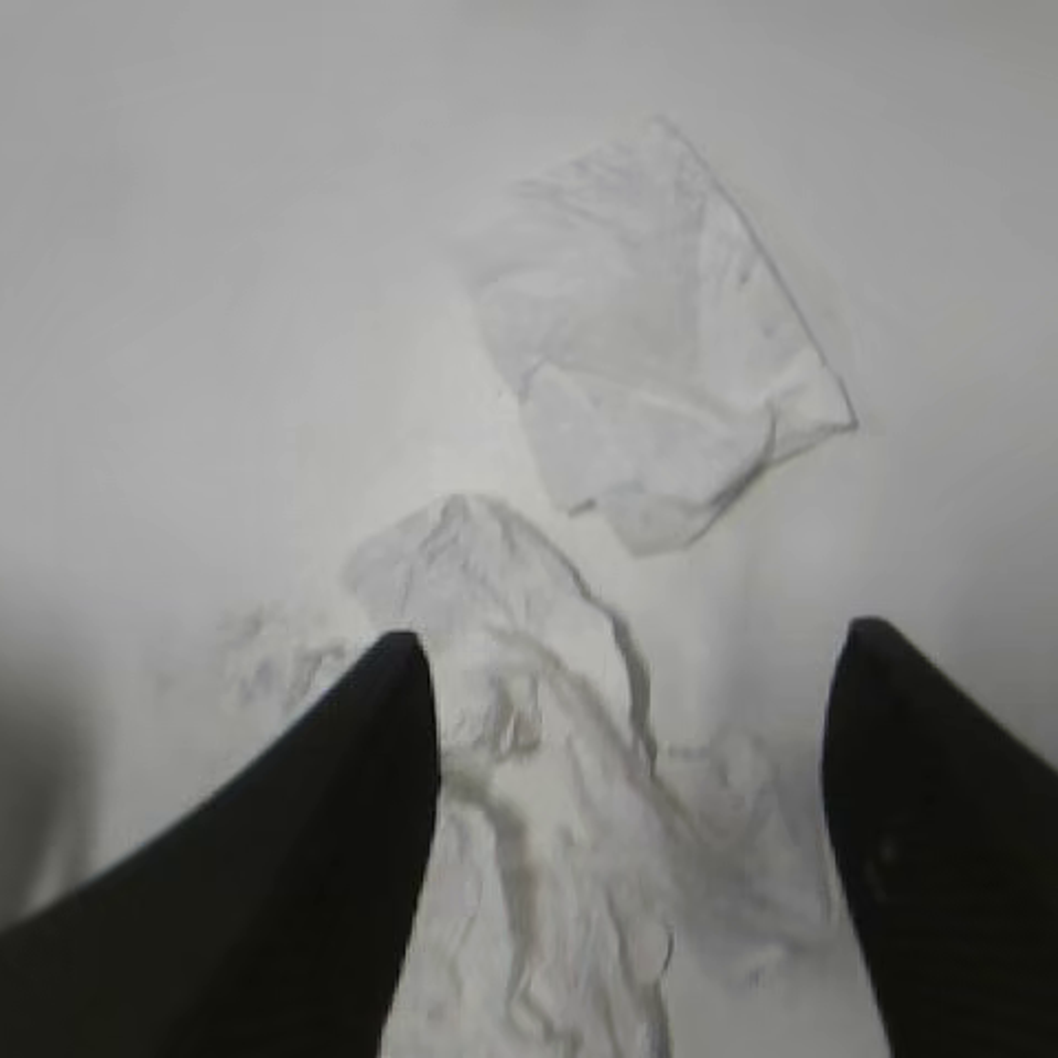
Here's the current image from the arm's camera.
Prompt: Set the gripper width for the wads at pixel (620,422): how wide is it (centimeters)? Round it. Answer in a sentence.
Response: The width of the wads at pixel (620,422) is 7 cm.

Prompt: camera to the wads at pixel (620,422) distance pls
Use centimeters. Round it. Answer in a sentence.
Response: The estimated depth of the wads at pixel (620,422) from the camera is 26 cm.

